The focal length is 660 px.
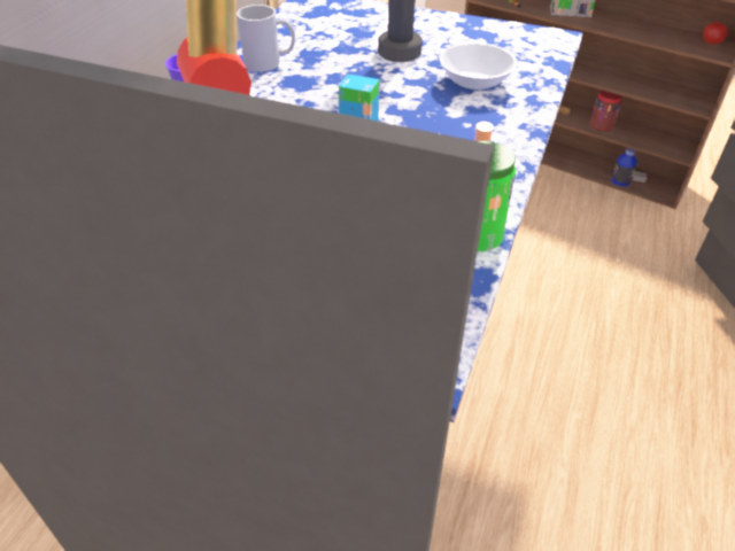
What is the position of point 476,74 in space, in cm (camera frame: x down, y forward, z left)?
(-40.8, 133.9, -22.0)

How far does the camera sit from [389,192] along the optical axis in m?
0.421

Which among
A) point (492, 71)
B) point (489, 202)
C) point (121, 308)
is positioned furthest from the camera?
point (492, 71)

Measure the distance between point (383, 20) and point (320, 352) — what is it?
46.32 inches

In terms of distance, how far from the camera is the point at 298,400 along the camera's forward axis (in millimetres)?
628

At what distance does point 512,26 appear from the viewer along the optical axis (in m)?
1.511

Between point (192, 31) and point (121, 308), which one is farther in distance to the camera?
point (192, 31)

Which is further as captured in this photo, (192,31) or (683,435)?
(683,435)

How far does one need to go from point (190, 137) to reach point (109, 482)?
2.311ft

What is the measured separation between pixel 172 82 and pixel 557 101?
98.1 centimetres

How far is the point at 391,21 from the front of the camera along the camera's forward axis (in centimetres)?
134.7

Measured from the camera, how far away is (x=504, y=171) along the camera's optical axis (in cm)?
86.1

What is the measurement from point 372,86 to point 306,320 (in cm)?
47.6

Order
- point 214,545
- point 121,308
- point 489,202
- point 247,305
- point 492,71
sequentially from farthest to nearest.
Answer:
point 492,71, point 214,545, point 489,202, point 121,308, point 247,305

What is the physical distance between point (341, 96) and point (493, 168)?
0.235 m

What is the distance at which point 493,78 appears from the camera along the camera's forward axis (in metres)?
1.246

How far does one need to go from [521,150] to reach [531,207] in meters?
1.207

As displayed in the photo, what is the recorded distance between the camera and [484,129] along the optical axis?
106.5cm

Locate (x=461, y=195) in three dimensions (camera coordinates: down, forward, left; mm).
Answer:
(-49, 403, -57)

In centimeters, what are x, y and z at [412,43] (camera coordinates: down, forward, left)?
(-48.2, 137.0, -9.4)

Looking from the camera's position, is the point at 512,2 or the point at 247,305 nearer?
the point at 247,305

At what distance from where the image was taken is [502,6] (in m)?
2.235

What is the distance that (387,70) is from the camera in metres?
1.356
